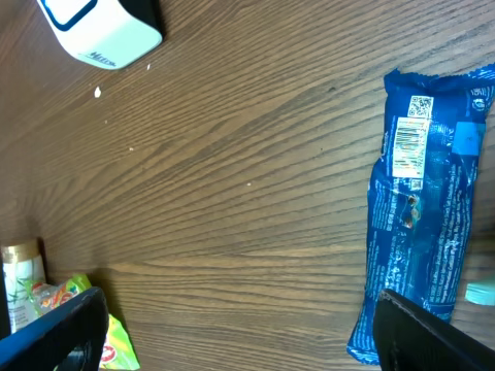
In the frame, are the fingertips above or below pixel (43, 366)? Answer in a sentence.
The fingertips appear above pixel (43, 366) in the frame.
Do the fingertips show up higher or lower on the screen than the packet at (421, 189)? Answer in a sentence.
In the image, the fingertips appear lower than the packet at (421, 189).
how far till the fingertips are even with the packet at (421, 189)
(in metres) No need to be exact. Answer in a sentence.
Moving straight along its axis, the tool tip reaches the level of the packet at (421, 189) after 0.10 metres.
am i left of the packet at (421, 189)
Yes
